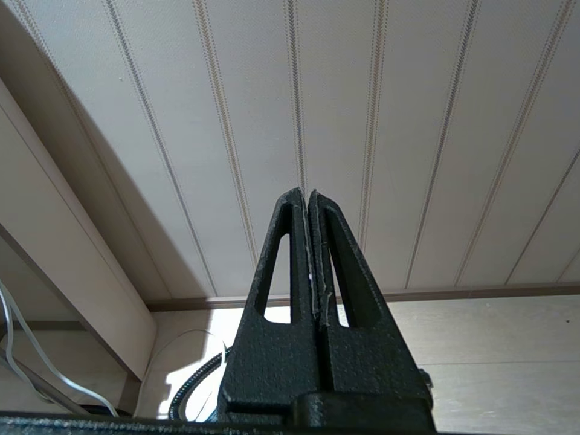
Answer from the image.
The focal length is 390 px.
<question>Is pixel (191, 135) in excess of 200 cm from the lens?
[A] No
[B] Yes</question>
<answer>[A] No</answer>
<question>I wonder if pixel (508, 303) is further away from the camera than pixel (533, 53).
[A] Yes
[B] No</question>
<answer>[A] Yes</answer>
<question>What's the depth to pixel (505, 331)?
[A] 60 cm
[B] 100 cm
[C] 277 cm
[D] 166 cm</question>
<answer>[B] 100 cm</answer>
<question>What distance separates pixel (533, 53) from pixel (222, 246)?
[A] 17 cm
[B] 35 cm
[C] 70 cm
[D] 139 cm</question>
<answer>[C] 70 cm</answer>
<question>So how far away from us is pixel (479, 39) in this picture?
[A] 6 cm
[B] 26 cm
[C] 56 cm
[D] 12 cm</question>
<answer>[C] 56 cm</answer>
